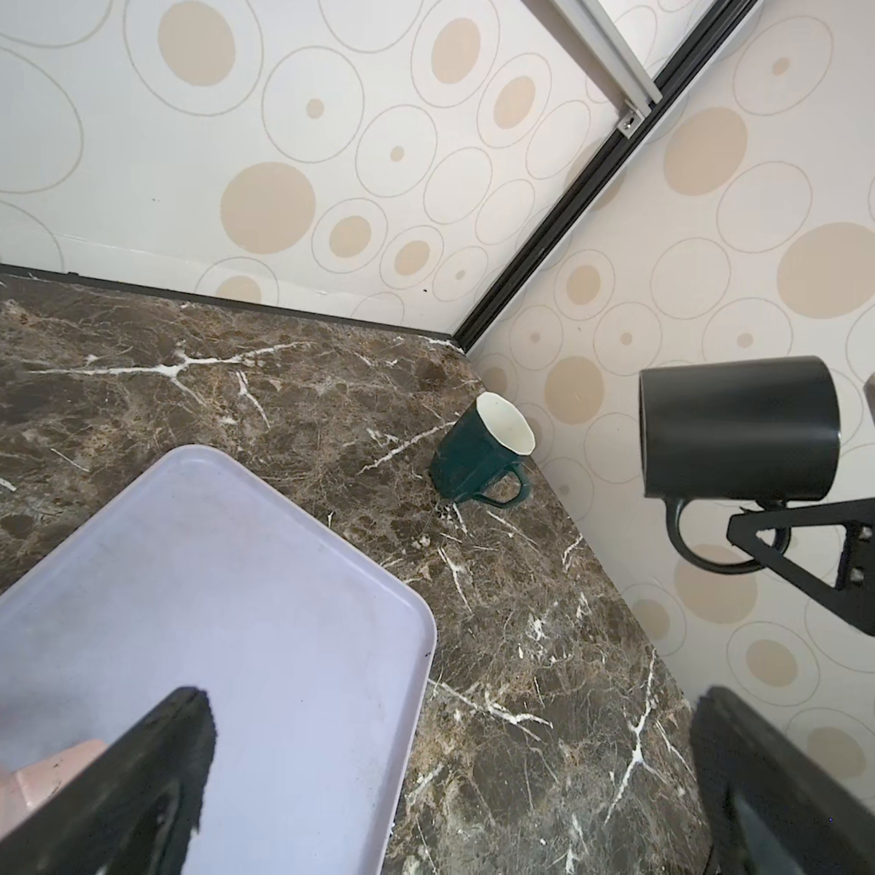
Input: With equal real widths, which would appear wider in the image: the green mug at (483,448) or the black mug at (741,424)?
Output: The black mug.
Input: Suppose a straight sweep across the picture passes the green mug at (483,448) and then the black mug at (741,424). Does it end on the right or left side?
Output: Right.
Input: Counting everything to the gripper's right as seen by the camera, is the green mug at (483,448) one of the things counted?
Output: Yes.
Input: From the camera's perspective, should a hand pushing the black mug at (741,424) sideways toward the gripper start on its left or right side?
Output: Right.
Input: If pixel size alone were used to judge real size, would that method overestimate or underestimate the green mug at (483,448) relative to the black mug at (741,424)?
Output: Underestimate.
